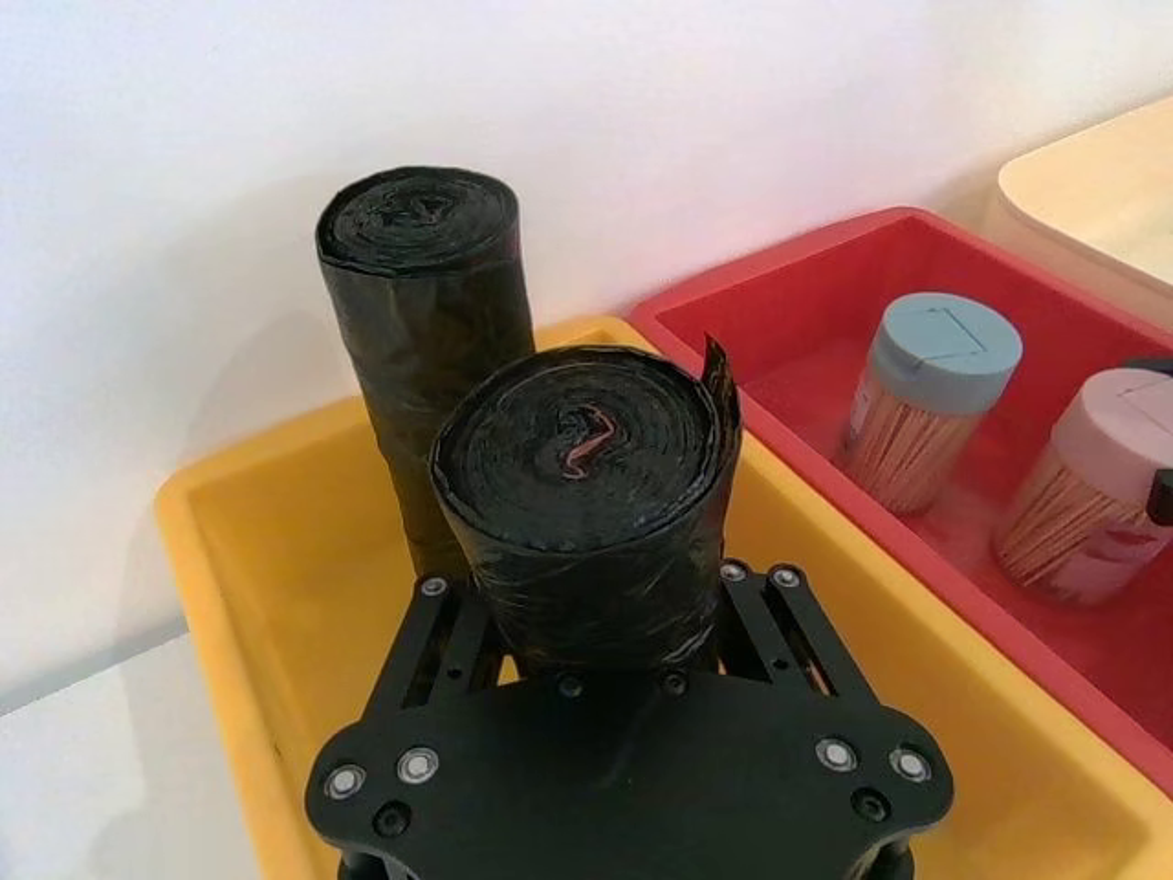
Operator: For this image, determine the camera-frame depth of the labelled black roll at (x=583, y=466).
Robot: 11.0 centimeters.
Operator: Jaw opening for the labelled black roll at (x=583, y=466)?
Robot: Around 4.3 centimeters across.
